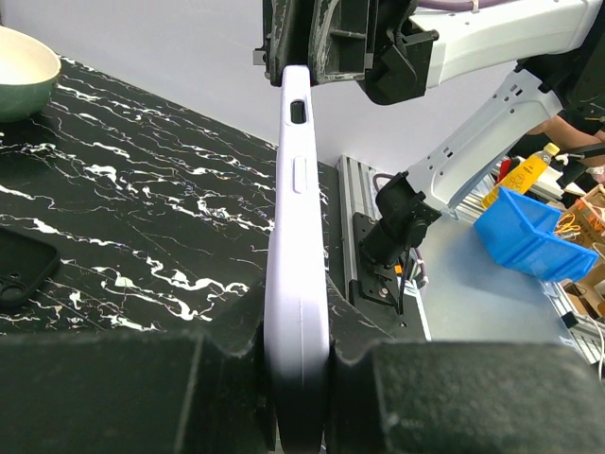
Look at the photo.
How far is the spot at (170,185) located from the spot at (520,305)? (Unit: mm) 695 mm.
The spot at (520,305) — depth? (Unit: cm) 73.5 cm.
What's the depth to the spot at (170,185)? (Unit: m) 0.541 m.
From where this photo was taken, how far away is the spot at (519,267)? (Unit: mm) 813 mm.
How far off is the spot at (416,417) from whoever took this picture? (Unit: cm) 3.4 cm.
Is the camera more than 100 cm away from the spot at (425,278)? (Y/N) N.
